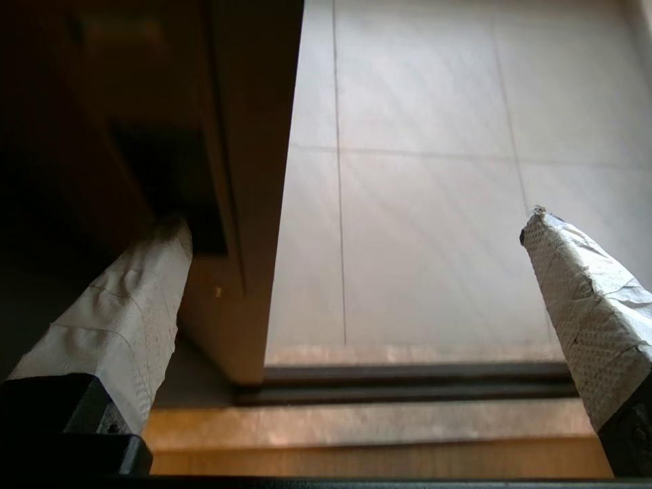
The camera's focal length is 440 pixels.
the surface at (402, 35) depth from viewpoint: 1.525 m
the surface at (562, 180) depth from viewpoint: 1.435 m
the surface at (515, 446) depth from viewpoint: 1.105 m
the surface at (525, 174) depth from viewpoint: 1.423 m
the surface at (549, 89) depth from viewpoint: 1.549 m
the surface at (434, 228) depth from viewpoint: 1.318 m
